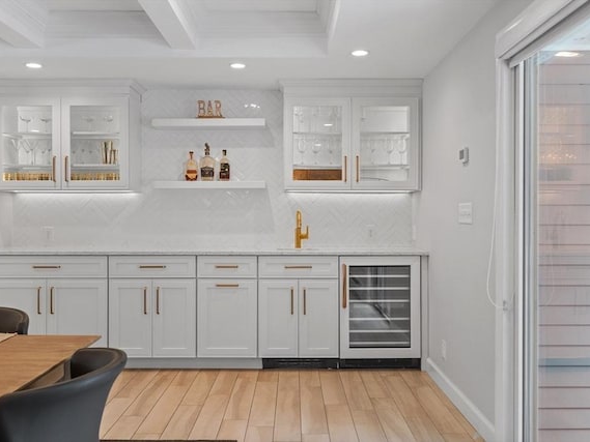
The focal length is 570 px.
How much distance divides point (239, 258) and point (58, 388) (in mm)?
3058

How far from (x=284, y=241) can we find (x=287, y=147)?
898 mm

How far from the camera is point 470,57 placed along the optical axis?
357 centimetres

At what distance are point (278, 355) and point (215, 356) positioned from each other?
513 mm

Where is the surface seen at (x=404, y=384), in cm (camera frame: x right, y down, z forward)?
(82, 122, 428)

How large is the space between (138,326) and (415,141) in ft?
9.06

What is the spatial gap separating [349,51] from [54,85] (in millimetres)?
2535

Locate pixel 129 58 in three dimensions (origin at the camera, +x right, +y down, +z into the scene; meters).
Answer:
(-1.20, -1.17, 4.13)

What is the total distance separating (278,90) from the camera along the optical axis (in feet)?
17.0

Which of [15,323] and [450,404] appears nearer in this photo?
[15,323]

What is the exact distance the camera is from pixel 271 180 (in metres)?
5.22

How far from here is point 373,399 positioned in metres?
3.93

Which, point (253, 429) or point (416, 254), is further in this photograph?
point (416, 254)

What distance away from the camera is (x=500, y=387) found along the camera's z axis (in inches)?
119

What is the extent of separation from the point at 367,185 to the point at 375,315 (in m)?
1.09

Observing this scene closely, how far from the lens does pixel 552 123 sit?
8.59 ft

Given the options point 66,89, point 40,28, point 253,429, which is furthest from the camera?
point 66,89

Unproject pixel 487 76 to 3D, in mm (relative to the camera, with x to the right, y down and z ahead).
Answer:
(1090, -821, 3241)

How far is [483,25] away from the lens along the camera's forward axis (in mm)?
3313

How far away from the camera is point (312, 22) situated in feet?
13.3

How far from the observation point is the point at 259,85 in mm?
5020

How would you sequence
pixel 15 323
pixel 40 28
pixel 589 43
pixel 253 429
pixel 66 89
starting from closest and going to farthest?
pixel 589 43, pixel 15 323, pixel 253 429, pixel 40 28, pixel 66 89
